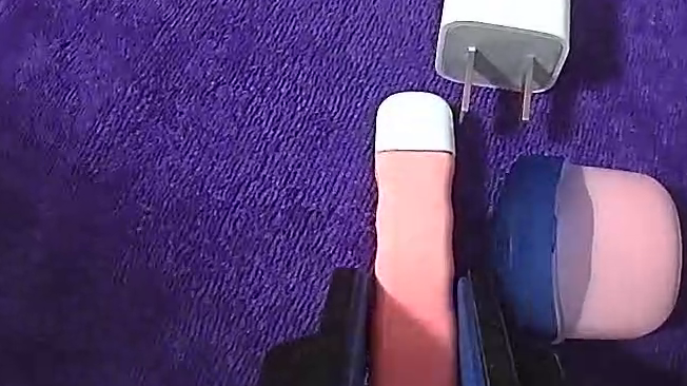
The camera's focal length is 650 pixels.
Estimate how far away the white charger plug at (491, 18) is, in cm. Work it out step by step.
Physical size ≈ 2.6 cm
Endpoints: (442, 12), (569, 30)
Size in pixels = √((569 - 442)² + (30 - 12)²) = 128 px
Distance from the camera = focal length × physical size / size in pixels = 650 × 2.6 / 128 = 13.2 cm
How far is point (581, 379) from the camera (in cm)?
11.9
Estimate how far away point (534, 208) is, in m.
0.12
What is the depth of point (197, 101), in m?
0.14
